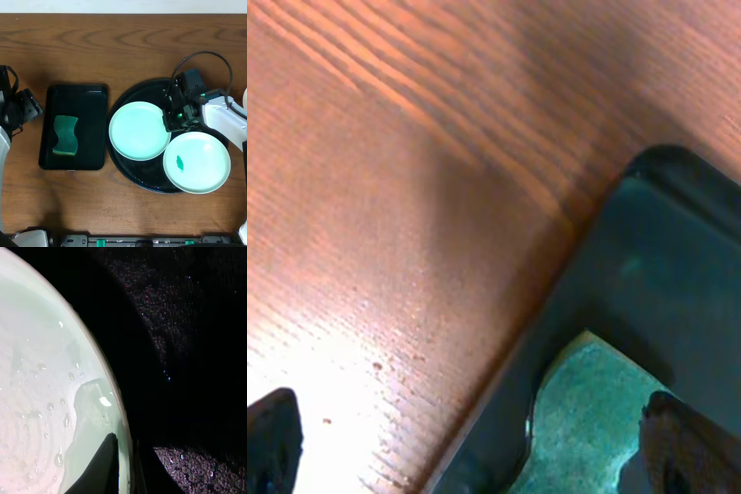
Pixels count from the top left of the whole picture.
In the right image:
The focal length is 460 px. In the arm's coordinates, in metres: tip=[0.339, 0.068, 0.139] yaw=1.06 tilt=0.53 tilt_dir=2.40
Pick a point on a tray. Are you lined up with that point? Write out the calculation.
Tray: pixel (694, 281)
Where the gripper would land: (432, 331)
Offset right in the picture ≈ 0.150 m
Offset up in the picture ≈ 0.028 m
Picture right, in the arm's axes = (cos(yaw), sin(yaw)) = (cos(1.06), sin(1.06)) = (0.489, 0.872)
Picture up, in the arm's axes = (-sin(yaw), cos(yaw)) = (-0.872, 0.489)
Move = offset right · picture right + offset up · picture up = 0.150 · (0.489, 0.872) + 0.028 · (-0.872, 0.489) = (0.049, 0.144) m
New position = tip + move = (0.339, 0.068) + (0.049, 0.144) = (0.388, 0.212) m
Distance to move = √(0.049² + 0.144²) = 0.152 m
Lined up (within 0.02 m)? 0.152 ≥ 0.02, so no
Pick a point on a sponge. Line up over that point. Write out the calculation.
Sponge: pixel (582, 420)
Where the gripper would land: (432, 331)
Offset right in the picture ≈ 0.074 m
Offset up in the picture ≈ -0.041 m
Picture right, in the arm's axes = (cos(yaw), sin(yaw)) = (cos(1.06), sin(1.06)) = (0.489, 0.872)
Picture up, in the arm's axes = (-sin(yaw), cos(yaw)) = (-0.872, 0.489)
Move = offset right · picture right + offset up · picture up = 0.074 · (0.489, 0.872) + (-0.041) · (-0.872, 0.489) = (0.072, 0.044) m
New position = tip + move = (0.339, 0.068) + (0.072, 0.044) = (0.411, 0.112) m
Distance to move = √(0.072² + 0.044²) = 0.084 m
Lined up already (within 0.02 m)? 0.084 ≥ 0.02, so no
